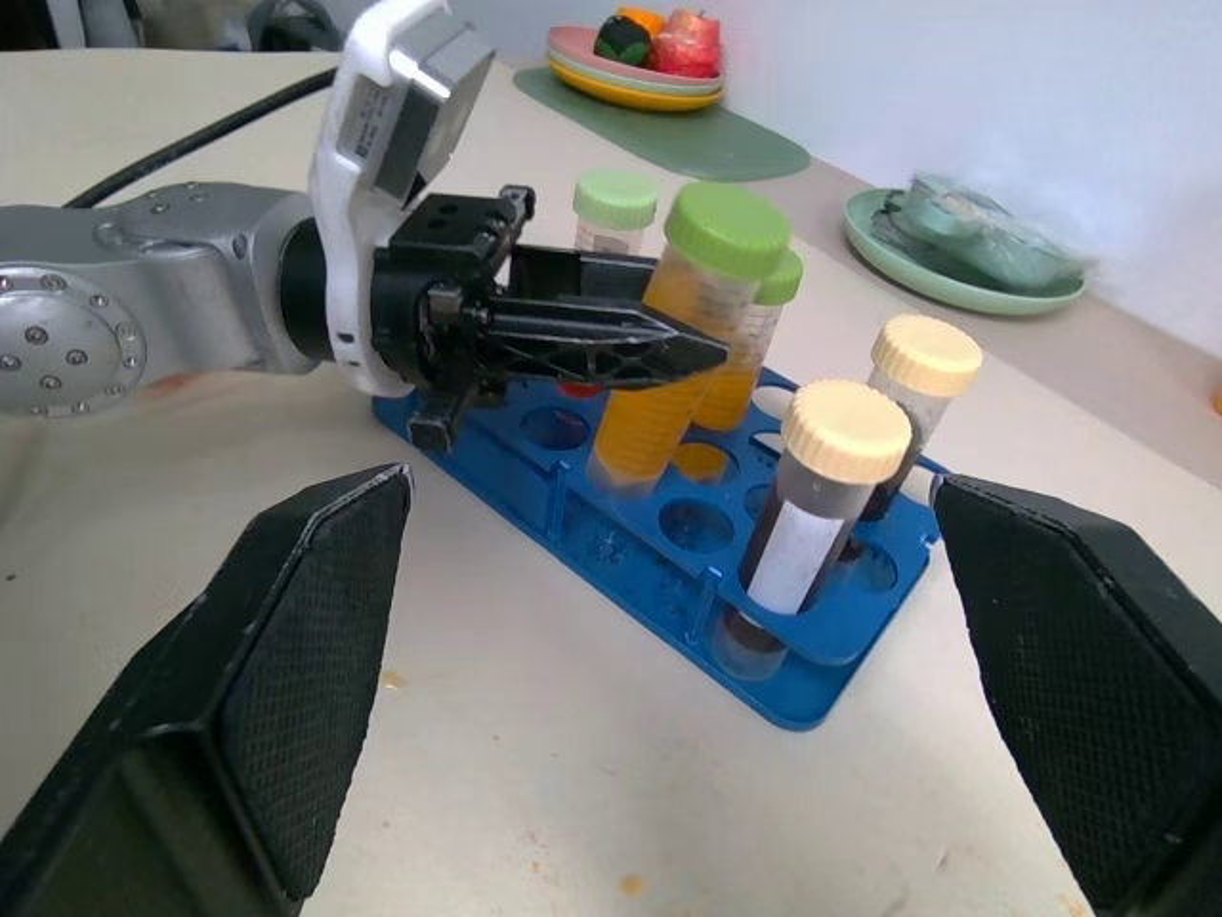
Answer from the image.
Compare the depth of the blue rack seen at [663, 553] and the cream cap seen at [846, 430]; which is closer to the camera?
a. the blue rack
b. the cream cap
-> b.
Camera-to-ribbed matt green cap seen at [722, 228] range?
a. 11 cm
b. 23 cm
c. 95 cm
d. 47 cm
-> b.
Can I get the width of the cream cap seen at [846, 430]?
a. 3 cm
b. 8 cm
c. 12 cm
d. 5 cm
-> a.
